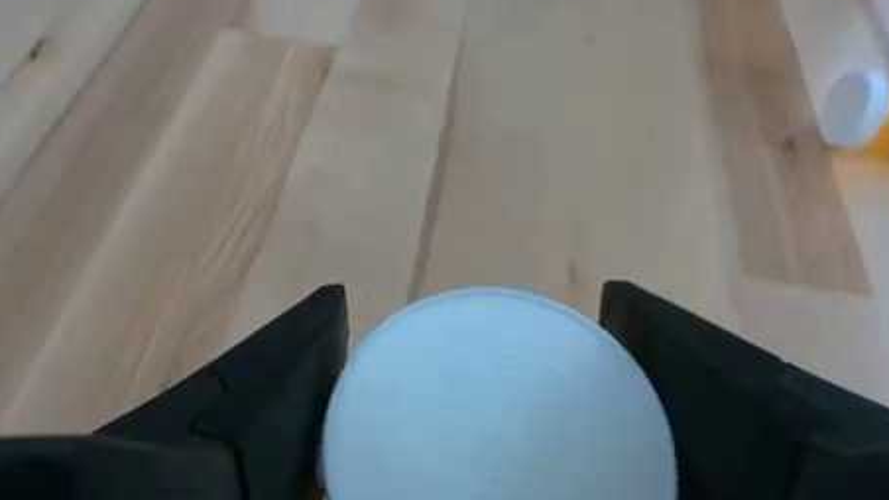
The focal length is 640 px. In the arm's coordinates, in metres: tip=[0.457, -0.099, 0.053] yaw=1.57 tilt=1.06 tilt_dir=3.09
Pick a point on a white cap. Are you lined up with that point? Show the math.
White cap: pixel (496, 422)
Going straight down, the gripper lands at: (472, 313)
Offset right in the image ≈ 0.000 m
Offset up in the image ≈ -0.024 m
Image right, in the arm's axes = (cos(yaw), sin(yaw)) = (cos(1.57), sin(1.57)) = (0.001, 1.000)
Image up, in the arm's axes = (-sin(yaw), cos(yaw)) = (-1.000, 0.001)
Move = offset right · image right + offset up · image up = 0.000 · (0.001, 1.000) + (-0.024) · (-1.000, 0.001) = (0.024, 0.000) m
Target = tip + move = (0.457, -0.099) + (0.024, 0.000) = (0.481, -0.099) m
Distance to move = √(0.024² + 0.000²) = 0.024 m
Lined up (within 0.02 m)? 0.024 ≥ 0.02, so no
